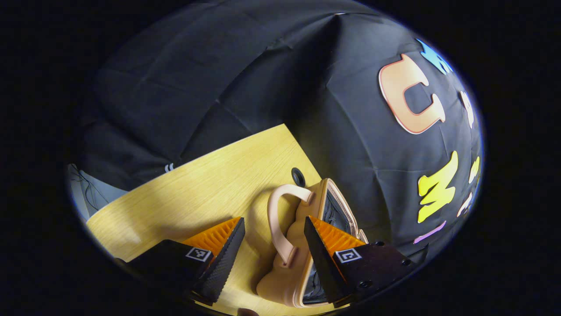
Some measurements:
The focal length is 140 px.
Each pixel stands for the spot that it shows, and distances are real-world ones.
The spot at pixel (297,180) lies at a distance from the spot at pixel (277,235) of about 17 centimeters.
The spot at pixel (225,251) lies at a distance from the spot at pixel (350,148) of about 39 centimeters.
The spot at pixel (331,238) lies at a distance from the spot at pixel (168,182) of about 14 centimeters.
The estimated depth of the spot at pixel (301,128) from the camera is 39 centimeters.
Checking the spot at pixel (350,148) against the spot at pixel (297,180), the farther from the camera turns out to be the spot at pixel (350,148).
